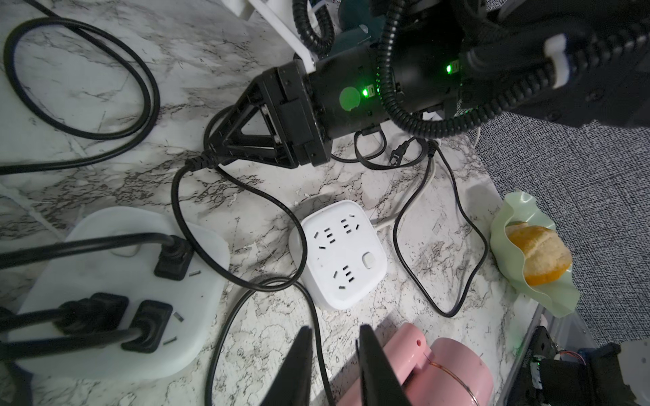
depth check: the point at (486, 297) vs the point at (453, 381), which is farther -> the point at (486, 297)
what depth is the point at (570, 71) at
Use millimetres. -> 106 mm
Does the point at (356, 343) fall at a range of less than 520 mm from the camera? Return a boolean. -> true
Okay, the point at (251, 233) versus the point at (116, 218): which one's closer to the camera? -> the point at (116, 218)
